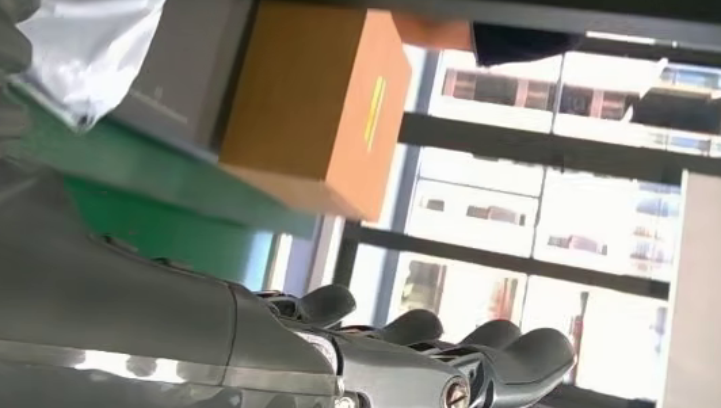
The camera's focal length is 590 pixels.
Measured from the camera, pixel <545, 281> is 6.8 feet away.
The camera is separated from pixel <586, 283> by 6.6 feet.
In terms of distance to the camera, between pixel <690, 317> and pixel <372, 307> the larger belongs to pixel <372, 307>.
